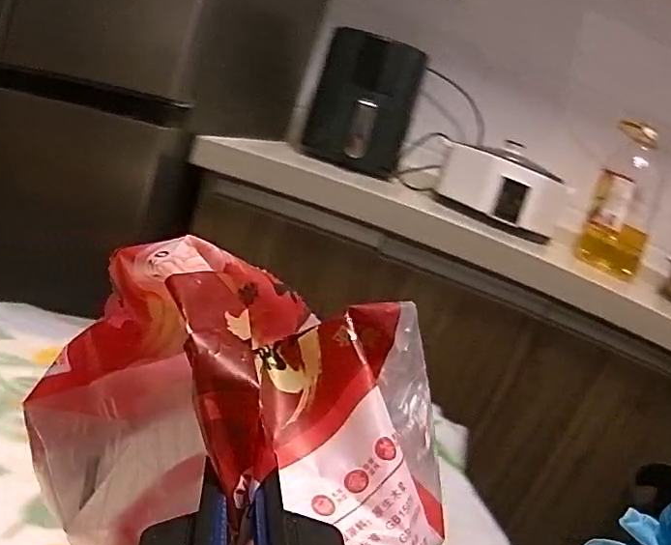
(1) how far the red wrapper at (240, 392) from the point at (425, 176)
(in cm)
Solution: 129.5
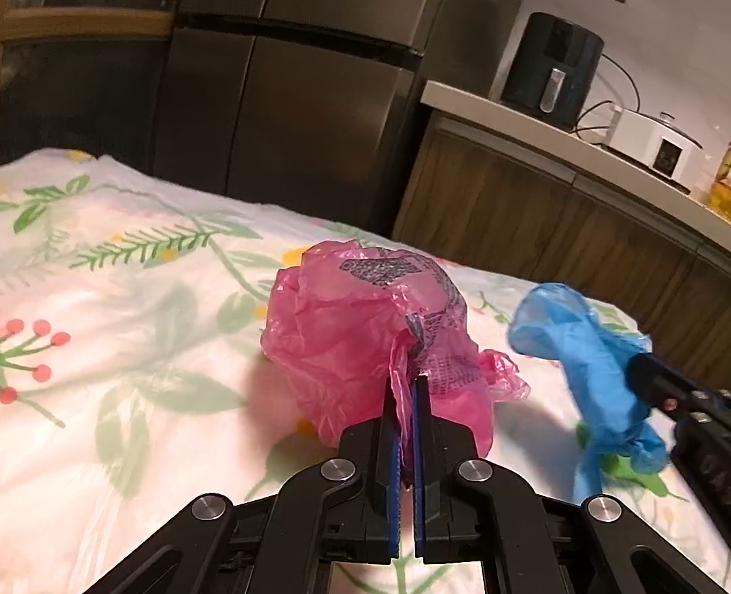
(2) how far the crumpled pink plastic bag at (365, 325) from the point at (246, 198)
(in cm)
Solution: 85.8
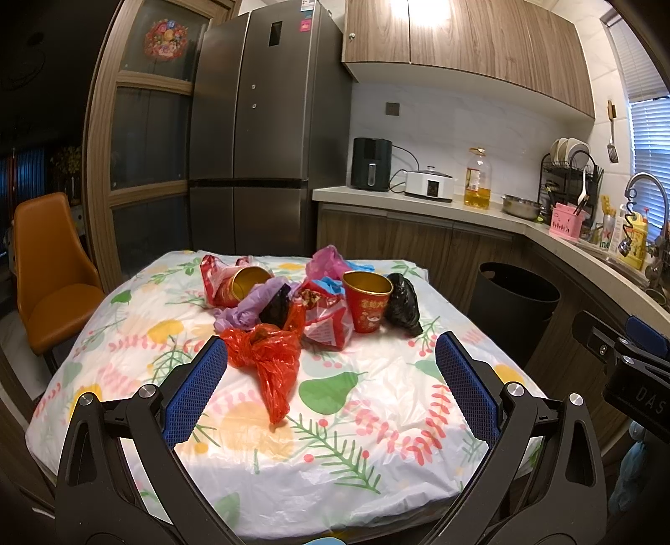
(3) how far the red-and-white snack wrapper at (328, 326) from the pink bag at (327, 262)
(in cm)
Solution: 17.1
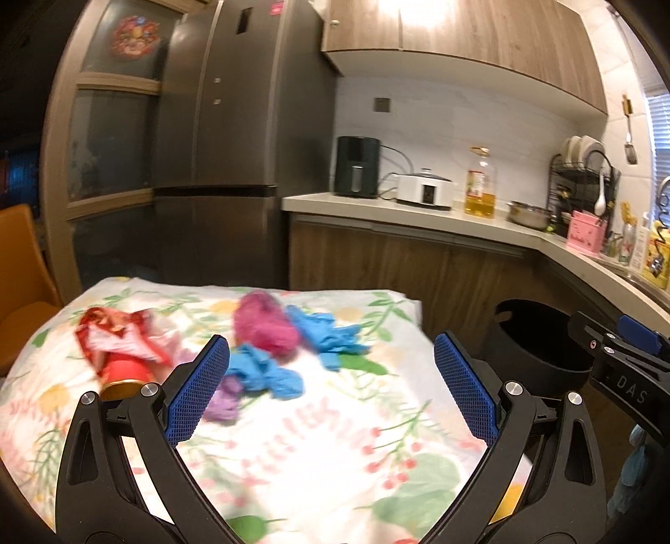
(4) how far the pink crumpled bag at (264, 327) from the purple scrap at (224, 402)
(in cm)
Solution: 10.2
